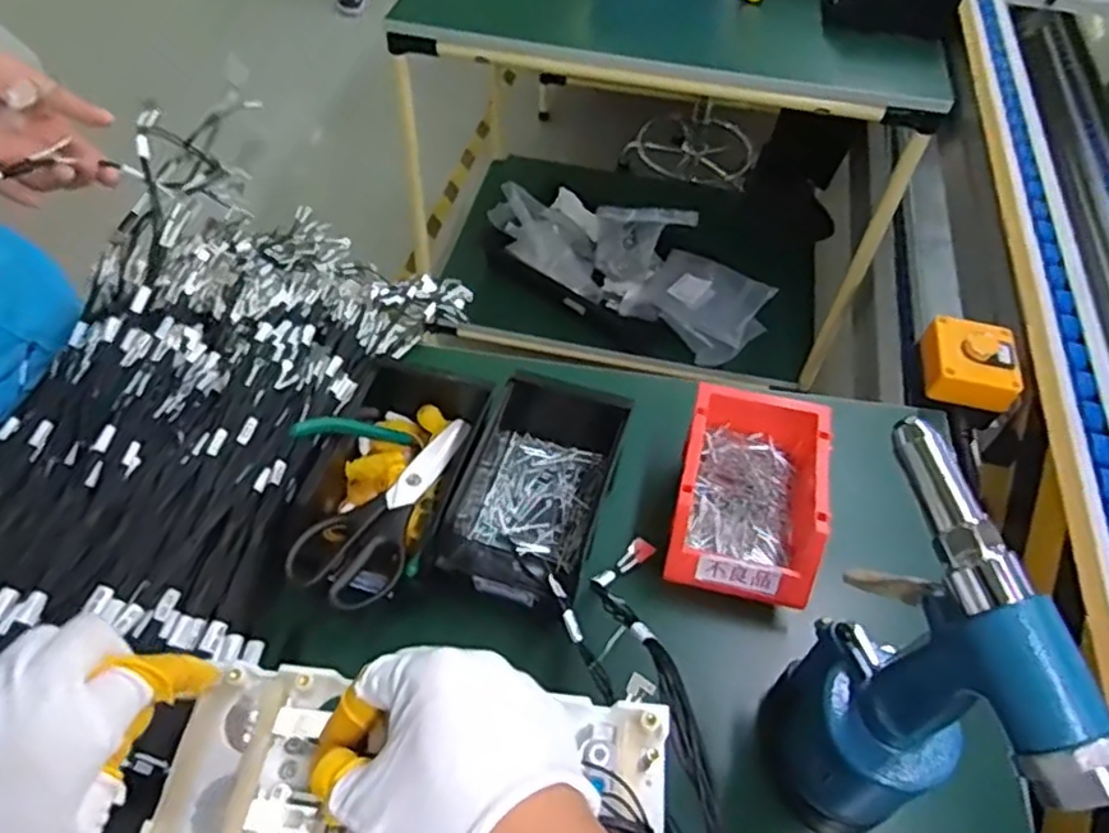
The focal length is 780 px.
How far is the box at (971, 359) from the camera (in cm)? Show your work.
Opposite edges: (921, 367), (1021, 367)
Physical span ≈ 9.2 cm
Span in pixels = 1021 − 921 = 100 px
Distance = focal length × physical span ÷ span in pixels = 780 × 9.2 ÷ 100 = 71.8 cm
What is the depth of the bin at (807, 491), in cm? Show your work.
Opposite edges: (772, 393), (735, 597)
Physical span ≈ 16.1 cm
Span in pixels = √((772 − 735)² + (597 − 393)²) = 207 px
Distance = focal length × physical span ÷ span in pixels = 780 × 16.1 ÷ 207 = 60.7 cm
